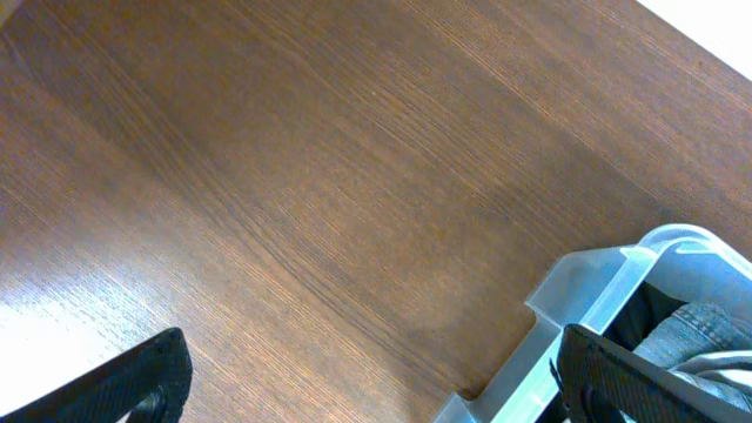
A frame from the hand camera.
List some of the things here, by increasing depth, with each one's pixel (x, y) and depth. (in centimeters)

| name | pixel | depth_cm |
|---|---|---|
| blue denim clothing | [702, 344] | 23.8 |
| clear plastic bin | [686, 262] | 24.7 |

